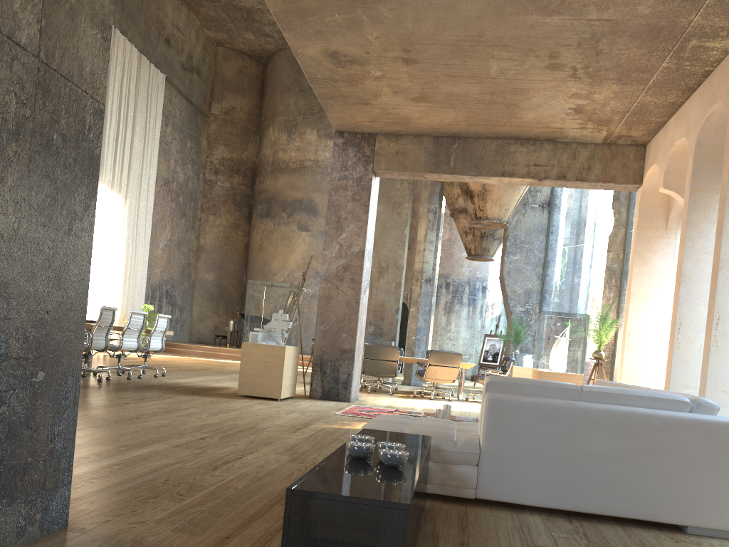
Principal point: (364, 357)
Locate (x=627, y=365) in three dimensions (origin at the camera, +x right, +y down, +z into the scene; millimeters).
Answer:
(3552, 102, 8447)

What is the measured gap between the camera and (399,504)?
5.93 ft

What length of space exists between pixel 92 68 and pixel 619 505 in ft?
10.3

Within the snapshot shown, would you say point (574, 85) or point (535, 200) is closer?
point (574, 85)

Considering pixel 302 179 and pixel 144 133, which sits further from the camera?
pixel 302 179

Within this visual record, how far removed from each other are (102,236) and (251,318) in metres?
27.4

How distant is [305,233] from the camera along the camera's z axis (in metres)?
22.8

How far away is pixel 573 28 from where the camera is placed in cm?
564

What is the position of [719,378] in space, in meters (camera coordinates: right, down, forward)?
(3.16, 0.18, 5.57)

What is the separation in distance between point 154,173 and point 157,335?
11.3 metres

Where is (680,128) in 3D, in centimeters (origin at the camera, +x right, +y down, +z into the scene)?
(354, -257, 700)

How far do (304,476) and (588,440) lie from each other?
6.19ft

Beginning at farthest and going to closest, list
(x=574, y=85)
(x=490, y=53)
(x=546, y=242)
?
(x=546, y=242), (x=574, y=85), (x=490, y=53)

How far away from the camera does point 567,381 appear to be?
8512 mm

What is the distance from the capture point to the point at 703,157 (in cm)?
649

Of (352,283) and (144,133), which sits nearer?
(352,283)

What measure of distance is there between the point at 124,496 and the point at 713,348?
5.05m

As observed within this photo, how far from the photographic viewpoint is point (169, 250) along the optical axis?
21390 millimetres

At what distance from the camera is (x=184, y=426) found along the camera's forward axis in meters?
5.23

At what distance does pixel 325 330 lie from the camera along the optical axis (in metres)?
9.00

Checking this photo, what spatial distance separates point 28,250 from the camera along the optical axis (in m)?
2.07

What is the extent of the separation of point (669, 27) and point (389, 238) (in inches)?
417

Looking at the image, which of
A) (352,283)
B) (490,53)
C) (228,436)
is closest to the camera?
(228,436)
